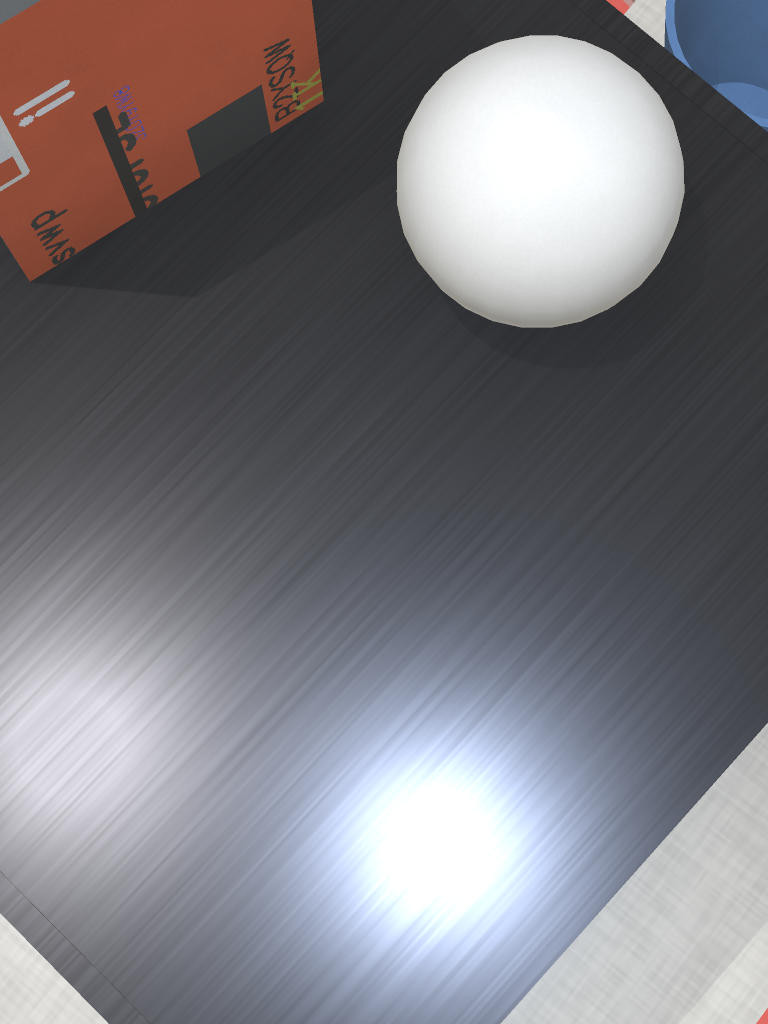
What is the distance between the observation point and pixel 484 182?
0.36 metres

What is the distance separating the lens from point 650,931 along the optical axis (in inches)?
24.06

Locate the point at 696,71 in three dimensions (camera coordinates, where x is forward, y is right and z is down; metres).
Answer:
(0.664, 0.123, -0.173)

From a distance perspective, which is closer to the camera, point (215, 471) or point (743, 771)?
point (215, 471)

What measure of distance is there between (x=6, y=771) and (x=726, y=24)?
1.346ft

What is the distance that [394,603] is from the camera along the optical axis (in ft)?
1.33

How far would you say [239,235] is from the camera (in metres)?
0.43

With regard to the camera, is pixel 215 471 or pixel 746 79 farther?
pixel 746 79

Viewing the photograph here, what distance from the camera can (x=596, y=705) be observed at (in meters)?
0.40

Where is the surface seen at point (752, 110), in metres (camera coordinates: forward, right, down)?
(0.678, 0.148, -0.161)

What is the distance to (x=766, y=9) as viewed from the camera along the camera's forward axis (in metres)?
0.64

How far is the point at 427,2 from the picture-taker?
1.449ft

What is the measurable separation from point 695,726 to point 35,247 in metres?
0.20

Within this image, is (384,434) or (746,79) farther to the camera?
(746,79)

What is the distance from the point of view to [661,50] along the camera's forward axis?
437 millimetres

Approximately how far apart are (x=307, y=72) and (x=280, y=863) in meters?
0.19
